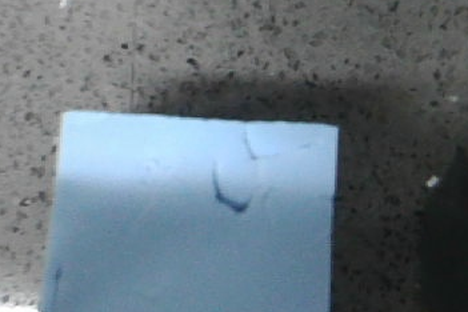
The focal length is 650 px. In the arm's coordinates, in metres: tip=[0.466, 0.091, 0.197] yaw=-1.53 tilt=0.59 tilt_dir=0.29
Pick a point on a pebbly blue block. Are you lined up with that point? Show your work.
Pebbly blue block: at (184, 298)
Going straight down, the gripper lands at: (213, 250)
Error right in the picture ≈ -0.005 m
Error up in the picture ≈ -0.010 m
Picture right, in the arm's axes = (cos(yaw), sin(yaw)) = (cos(-1.53), sin(-1.53)) = (0.041, -0.999)
Picture up, in the arm's axes = (-sin(yaw), cos(yaw)) = (0.999, 0.041)
Move = error right × picture right + error up × picture up = -0.005 × (0.041, -0.999) + (-0.010) × (0.999, 0.041) = (-0.010, 0.005) m
New position = tip + move = (0.466, 0.091) + (-0.010, 0.005) = (0.456, 0.096) m
Distance to move = √((-0.010)² + 0.005²) = 0.011 m
Lined up (within 0.02 m)? 0.011 < 0.02, so yes
